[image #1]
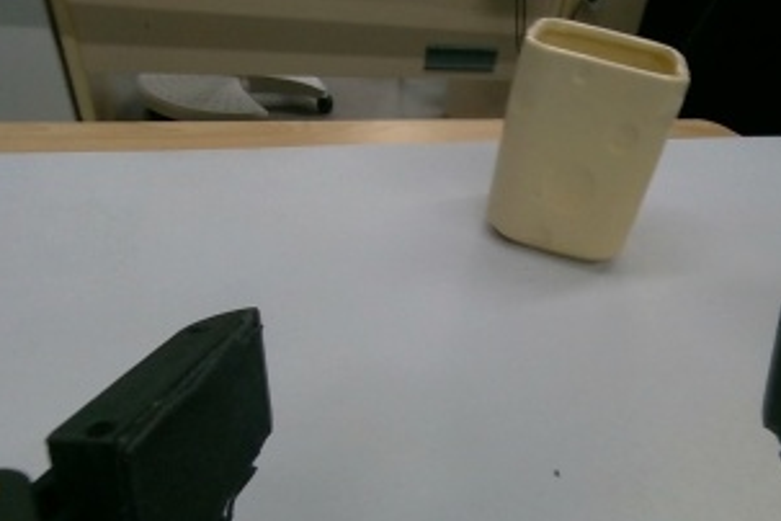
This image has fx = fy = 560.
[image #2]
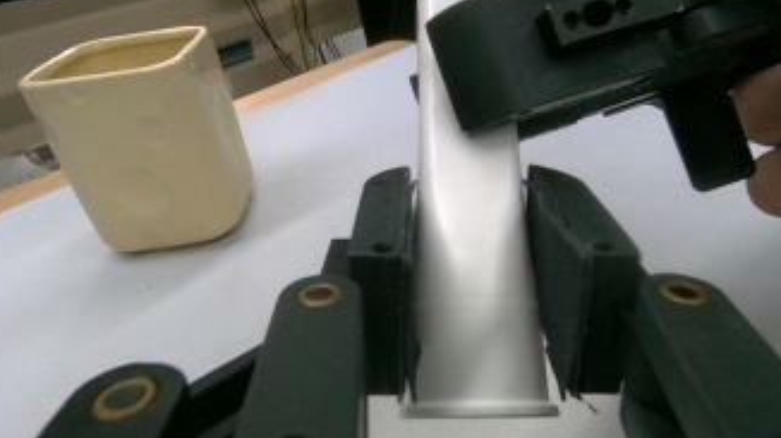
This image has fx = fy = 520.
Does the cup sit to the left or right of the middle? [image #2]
left
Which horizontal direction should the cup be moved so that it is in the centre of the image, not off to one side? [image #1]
left
